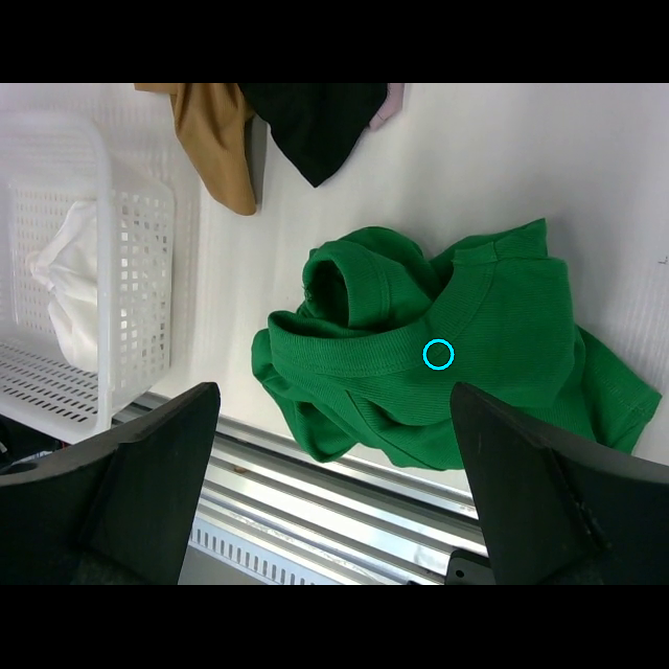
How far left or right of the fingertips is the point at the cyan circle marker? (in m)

0.057 metres right

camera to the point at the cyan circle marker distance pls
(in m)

approx. 0.226 metres

